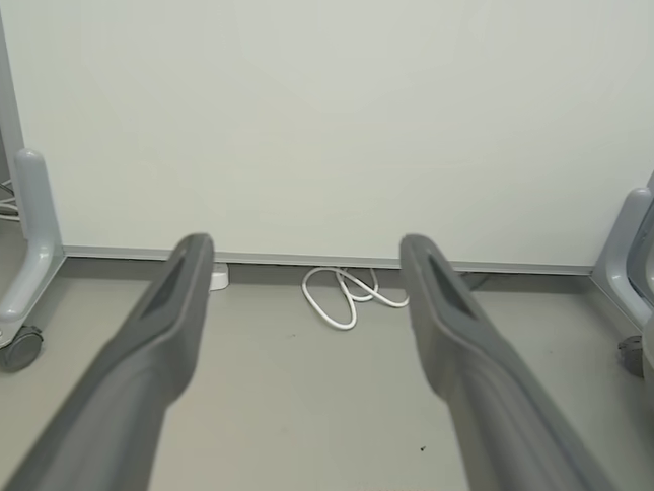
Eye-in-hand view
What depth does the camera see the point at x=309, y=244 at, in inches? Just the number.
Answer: 32.5
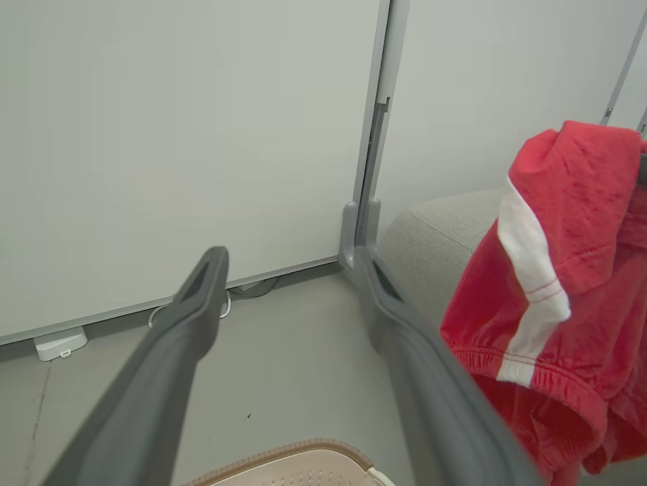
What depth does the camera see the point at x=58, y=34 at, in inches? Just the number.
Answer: 17.2
